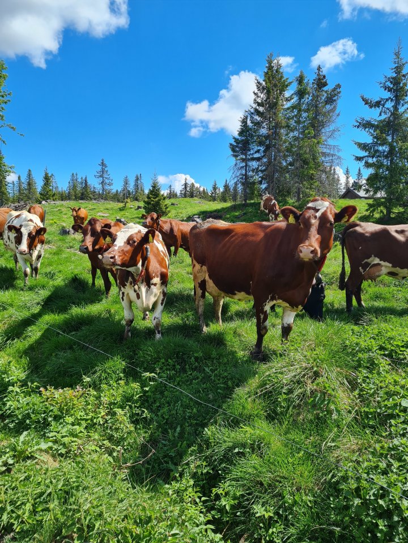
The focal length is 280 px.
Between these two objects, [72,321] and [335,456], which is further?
[72,321]

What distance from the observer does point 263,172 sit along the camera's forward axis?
27.6 metres

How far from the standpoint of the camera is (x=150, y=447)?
3359 millimetres

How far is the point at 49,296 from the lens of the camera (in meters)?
7.25

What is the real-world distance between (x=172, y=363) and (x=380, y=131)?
67.9 ft

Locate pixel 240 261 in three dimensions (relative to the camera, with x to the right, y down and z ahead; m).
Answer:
(0.68, -0.19, 5.16)

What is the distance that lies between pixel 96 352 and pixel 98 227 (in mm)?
4030

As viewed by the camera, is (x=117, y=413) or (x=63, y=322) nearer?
(x=117, y=413)

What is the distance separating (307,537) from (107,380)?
3.11 meters

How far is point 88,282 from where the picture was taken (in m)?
8.50

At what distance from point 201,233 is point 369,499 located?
17.2 ft

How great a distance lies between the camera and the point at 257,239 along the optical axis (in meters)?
5.07

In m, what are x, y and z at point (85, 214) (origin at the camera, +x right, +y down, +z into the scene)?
(-6.23, -3.00, 14.66)

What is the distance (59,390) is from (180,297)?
4.43m

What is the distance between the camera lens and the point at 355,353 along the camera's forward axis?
4.00m

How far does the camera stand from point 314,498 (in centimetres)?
243

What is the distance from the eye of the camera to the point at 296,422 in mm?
3213

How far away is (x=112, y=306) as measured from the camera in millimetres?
6832

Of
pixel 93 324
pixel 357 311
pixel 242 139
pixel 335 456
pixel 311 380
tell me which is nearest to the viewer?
pixel 335 456

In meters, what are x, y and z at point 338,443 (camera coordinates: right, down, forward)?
(1.35, 1.73, 2.79)

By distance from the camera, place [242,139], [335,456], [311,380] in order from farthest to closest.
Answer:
[242,139] → [311,380] → [335,456]

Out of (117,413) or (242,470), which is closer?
(242,470)

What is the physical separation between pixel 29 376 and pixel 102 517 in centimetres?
288
